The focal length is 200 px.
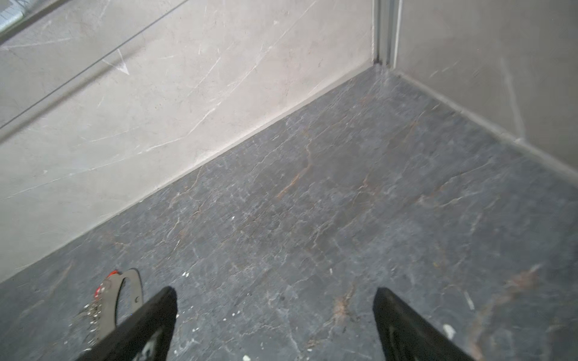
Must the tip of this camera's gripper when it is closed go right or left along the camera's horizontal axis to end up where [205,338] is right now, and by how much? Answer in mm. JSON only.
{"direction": "left", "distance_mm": 89}

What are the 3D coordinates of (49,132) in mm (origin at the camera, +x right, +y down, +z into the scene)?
(-393, -79, 352)

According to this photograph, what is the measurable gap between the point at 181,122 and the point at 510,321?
51.3 centimetres

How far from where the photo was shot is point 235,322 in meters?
0.259

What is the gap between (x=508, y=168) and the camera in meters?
0.237

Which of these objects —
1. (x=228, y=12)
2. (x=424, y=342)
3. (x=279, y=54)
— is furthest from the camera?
(x=279, y=54)

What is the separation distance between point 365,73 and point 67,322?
713 millimetres

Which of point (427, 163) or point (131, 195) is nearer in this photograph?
point (427, 163)

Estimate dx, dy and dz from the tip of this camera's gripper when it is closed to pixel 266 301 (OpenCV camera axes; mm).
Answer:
(-10, 94, 164)

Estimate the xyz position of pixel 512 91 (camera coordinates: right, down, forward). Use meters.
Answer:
(0.325, -0.114, 0.278)

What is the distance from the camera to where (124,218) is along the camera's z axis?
0.455 meters

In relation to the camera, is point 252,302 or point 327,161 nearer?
point 252,302

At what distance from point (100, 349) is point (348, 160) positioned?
1.049ft

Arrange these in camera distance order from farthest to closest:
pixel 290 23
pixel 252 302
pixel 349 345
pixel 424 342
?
pixel 290 23, pixel 252 302, pixel 349 345, pixel 424 342

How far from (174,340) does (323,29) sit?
0.532 metres

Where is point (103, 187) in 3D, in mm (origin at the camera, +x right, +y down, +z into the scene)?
(-383, 13, 451)

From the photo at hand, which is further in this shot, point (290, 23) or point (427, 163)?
point (290, 23)

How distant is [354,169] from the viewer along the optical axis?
0.310 m

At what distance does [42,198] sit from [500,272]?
746 mm

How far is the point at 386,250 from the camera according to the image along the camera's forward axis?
0.784 ft

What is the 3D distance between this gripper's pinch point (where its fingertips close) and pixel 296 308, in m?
0.177

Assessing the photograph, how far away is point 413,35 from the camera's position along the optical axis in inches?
14.73

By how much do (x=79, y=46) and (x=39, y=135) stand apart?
175 millimetres

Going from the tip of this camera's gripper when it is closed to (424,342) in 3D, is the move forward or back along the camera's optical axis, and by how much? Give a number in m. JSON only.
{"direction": "back", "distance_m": 0.032}

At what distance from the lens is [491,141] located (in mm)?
260

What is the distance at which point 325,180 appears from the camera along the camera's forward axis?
31.9 cm

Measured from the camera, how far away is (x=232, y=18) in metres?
0.326
